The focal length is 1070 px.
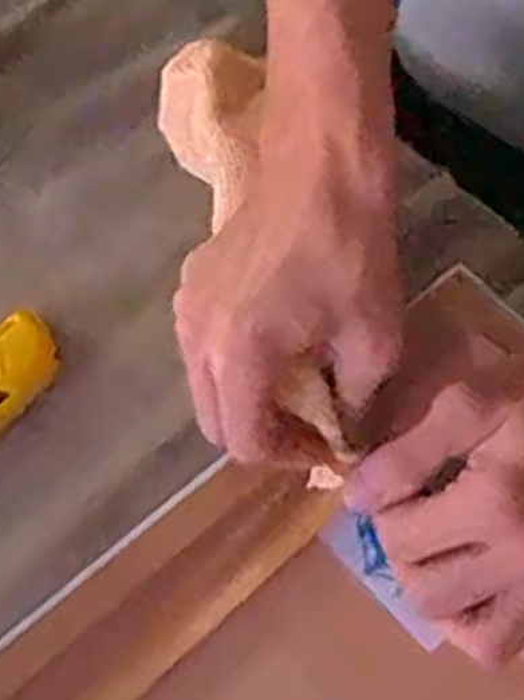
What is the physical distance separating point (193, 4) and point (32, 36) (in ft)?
0.278

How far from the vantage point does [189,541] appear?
1.370ft

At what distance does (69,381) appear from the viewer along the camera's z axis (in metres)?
0.467

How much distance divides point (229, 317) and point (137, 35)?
0.231 m

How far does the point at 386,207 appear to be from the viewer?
0.381m

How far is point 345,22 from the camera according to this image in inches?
14.33

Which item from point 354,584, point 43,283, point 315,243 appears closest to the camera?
point 315,243

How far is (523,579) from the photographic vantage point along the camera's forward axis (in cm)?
37.5

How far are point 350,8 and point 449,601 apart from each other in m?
0.209

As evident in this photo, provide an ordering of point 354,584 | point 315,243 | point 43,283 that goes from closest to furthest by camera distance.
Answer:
point 315,243 < point 354,584 < point 43,283

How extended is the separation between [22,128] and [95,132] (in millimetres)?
37

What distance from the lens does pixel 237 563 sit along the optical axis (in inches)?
16.34

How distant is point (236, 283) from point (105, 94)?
0.642ft

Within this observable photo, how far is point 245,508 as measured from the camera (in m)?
0.421

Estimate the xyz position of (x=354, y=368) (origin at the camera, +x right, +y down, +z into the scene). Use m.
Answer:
(0.033, 0.006, 0.391)

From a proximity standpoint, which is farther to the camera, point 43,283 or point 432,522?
point 43,283

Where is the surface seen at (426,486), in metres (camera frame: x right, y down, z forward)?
(0.058, 0.048, 0.385)

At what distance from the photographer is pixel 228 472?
42.5 centimetres

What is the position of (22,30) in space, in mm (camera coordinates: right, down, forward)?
(-124, -166, 544)

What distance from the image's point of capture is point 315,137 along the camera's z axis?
37.2cm

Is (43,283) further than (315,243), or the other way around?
(43,283)

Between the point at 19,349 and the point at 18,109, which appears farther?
the point at 18,109

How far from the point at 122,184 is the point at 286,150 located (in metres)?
0.148
